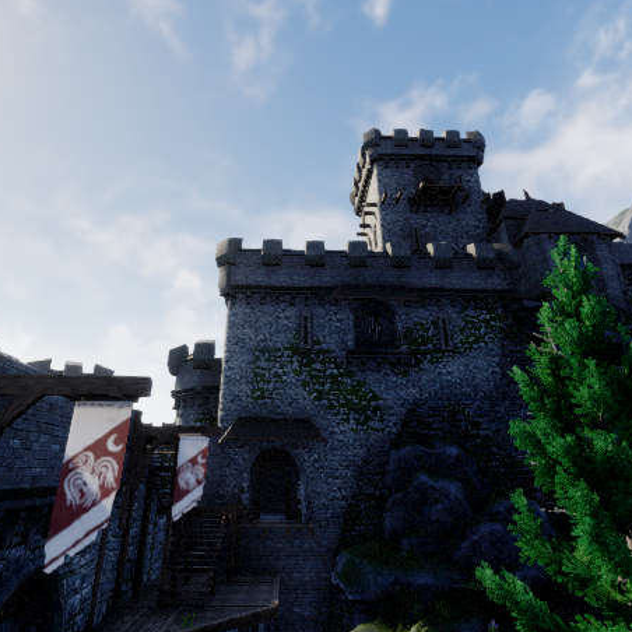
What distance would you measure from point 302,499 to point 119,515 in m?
12.0

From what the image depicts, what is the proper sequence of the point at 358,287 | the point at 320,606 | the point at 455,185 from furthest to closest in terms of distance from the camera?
the point at 455,185 > the point at 358,287 > the point at 320,606

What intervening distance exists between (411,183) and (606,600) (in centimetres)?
3836

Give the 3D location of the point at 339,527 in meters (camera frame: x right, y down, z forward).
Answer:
(1.26, 11.63, 26.58)

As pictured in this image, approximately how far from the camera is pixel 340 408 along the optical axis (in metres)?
28.6

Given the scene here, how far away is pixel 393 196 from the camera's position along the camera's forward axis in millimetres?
40296

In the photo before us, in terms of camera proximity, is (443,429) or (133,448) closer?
(133,448)

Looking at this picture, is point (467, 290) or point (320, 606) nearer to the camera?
point (320, 606)

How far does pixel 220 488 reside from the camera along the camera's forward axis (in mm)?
26841

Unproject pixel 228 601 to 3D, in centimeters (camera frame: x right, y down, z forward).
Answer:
(-358, 1148, 1961)

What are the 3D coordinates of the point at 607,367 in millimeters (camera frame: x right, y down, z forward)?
(3882, 641, 6181)

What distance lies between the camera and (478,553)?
21.8 m

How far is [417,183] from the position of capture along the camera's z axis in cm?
4107

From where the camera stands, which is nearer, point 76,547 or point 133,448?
point 76,547

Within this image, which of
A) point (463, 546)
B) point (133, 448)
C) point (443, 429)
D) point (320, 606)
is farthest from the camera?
point (443, 429)

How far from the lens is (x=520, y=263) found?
34.9 metres

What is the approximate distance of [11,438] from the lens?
9950 millimetres

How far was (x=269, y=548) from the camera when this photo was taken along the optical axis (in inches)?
1022

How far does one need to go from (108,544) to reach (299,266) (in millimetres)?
19312

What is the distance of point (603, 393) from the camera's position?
18.1 ft

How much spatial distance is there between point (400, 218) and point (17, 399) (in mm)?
35448

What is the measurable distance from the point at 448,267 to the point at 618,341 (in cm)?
1098

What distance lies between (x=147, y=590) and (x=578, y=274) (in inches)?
885
